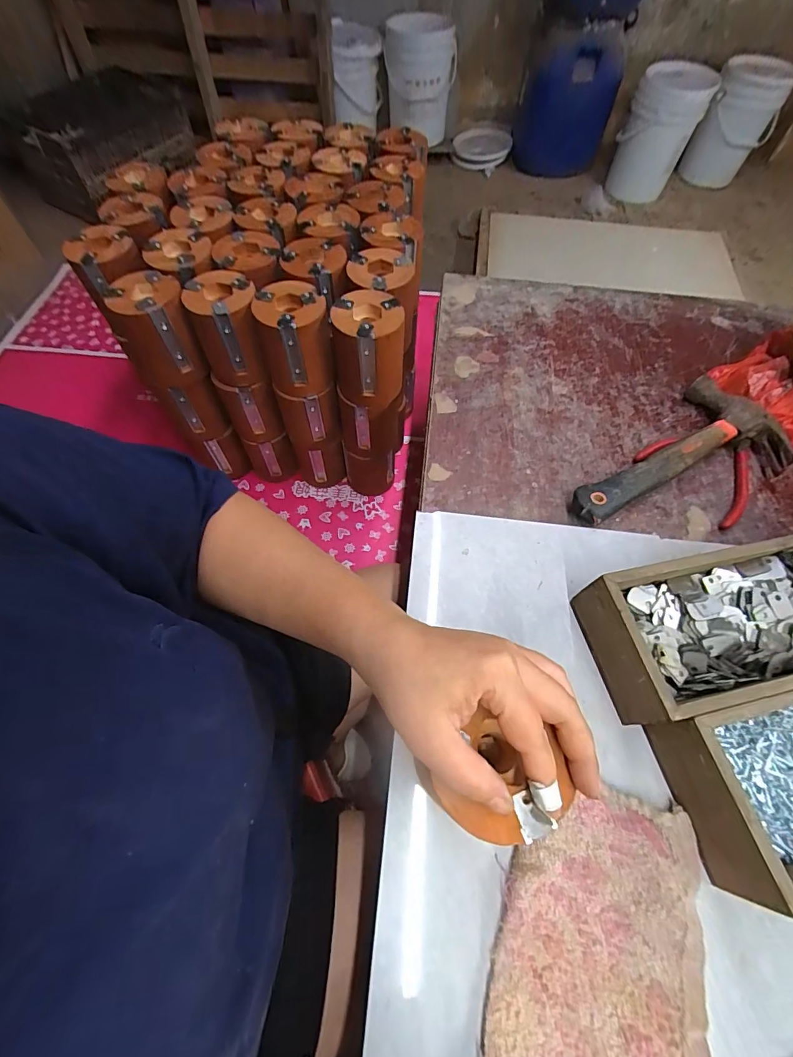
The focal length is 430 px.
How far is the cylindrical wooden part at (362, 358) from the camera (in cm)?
49.8
